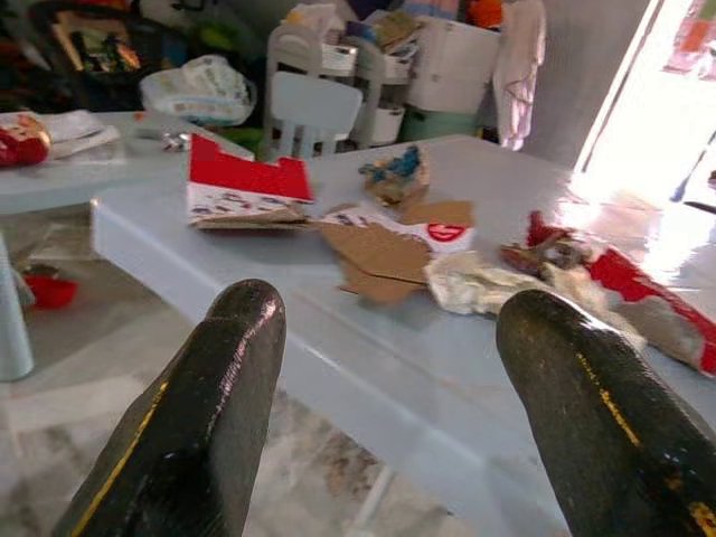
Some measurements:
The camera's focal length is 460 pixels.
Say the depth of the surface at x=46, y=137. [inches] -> 40.0 inches
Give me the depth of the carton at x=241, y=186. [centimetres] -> 41.3 centimetres
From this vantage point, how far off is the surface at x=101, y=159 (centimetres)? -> 112.5 centimetres
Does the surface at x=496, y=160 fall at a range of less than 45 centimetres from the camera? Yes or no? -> no
